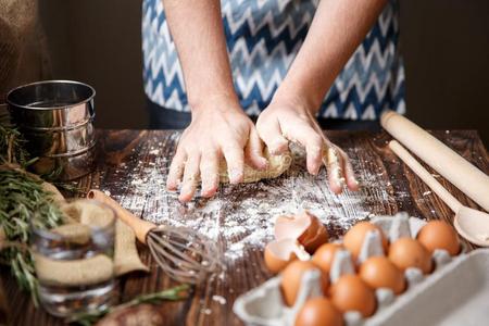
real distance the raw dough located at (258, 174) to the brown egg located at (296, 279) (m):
0.4
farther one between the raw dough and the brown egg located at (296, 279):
raw dough
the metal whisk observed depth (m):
1.2
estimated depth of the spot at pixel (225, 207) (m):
1.3
